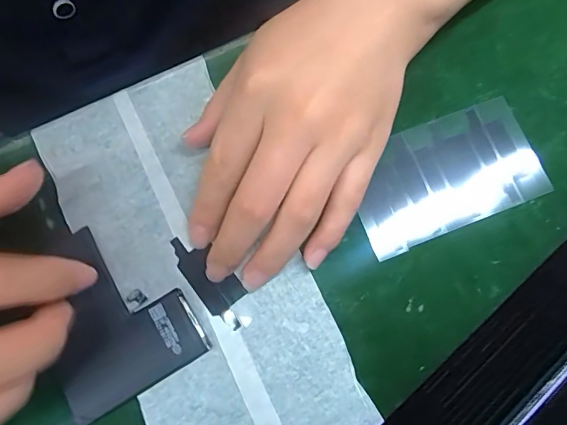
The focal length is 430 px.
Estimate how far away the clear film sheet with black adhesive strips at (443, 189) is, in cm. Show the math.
Endpoints: (358, 216), (531, 144)
Actual span ≈ 9.3 cm
Span in the image = √((531 - 358)² + (216 - 144)²) = 187 px
Distance = focal length × actual span / span in the image = 430 × 9.3 / 187 = 21.4 cm
